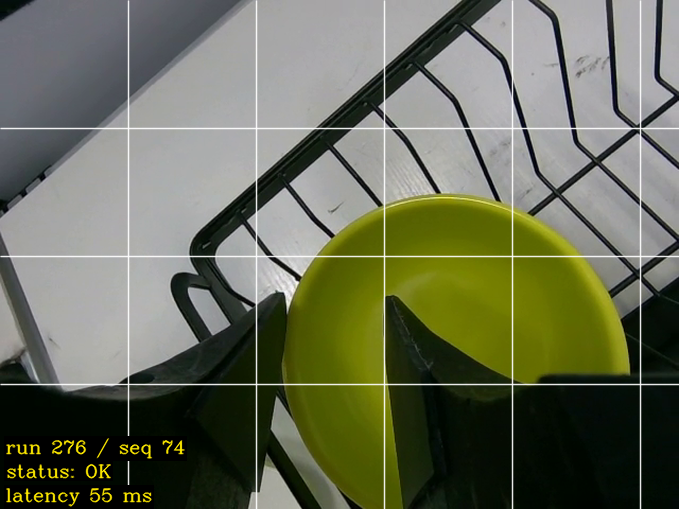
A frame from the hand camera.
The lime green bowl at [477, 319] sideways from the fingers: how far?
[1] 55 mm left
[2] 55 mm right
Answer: [2] 55 mm right
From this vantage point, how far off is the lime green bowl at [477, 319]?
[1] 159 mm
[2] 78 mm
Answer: [1] 159 mm
